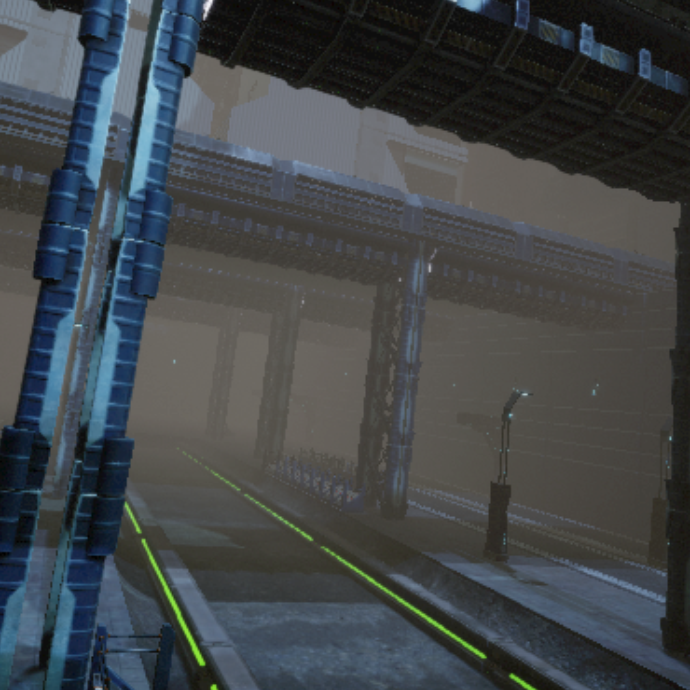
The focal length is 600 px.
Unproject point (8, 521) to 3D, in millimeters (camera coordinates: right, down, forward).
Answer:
(-3641, 1888, 6168)

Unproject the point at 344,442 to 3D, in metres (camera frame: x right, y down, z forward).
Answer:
(-0.45, 9.35, 58.98)

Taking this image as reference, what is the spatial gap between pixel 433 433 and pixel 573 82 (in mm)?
37147

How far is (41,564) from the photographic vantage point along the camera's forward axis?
13170 mm

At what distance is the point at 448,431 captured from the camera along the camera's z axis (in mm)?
44280

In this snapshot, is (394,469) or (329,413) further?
(329,413)

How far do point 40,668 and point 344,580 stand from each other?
40.2 feet

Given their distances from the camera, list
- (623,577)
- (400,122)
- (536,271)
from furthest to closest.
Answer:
(400,122) > (536,271) > (623,577)

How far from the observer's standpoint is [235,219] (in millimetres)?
22958

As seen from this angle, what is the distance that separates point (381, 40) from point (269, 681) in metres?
11.9

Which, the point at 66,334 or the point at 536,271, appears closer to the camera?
the point at 66,334

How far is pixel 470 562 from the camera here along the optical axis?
66.2 ft

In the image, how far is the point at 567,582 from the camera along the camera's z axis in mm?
19472

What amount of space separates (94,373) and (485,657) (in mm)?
11262

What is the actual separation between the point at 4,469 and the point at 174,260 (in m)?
31.6

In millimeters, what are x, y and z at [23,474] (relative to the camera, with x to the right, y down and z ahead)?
(-3541, 1411, 6265)

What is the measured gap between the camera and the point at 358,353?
192ft

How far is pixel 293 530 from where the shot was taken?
24889 millimetres

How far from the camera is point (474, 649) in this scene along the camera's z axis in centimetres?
1497

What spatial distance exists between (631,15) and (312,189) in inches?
586

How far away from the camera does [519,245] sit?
2839 cm

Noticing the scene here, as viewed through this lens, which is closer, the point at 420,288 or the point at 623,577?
the point at 623,577

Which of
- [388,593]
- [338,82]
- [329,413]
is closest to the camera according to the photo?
[338,82]
